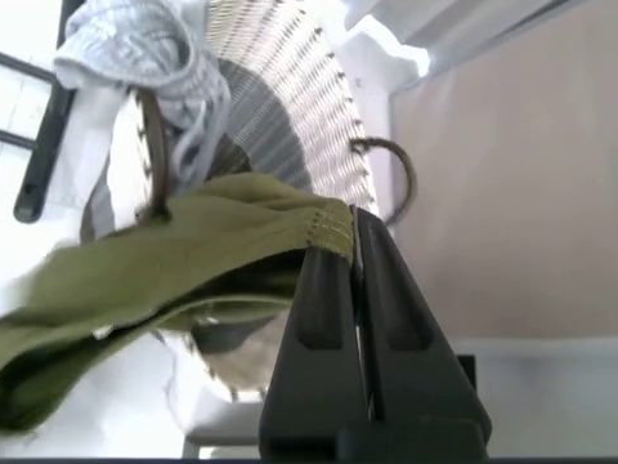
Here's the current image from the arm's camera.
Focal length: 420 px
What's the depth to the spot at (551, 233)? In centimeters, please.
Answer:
90.8 cm
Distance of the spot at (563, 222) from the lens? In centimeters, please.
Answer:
89.6 cm
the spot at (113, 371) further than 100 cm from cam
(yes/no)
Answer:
no
